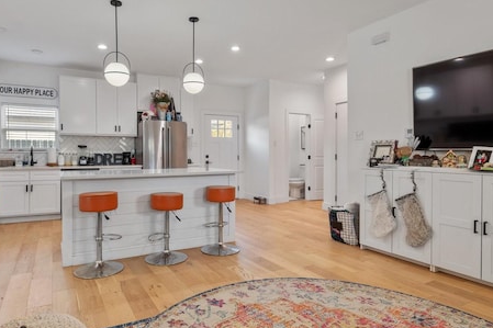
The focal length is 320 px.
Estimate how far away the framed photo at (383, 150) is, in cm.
389.0
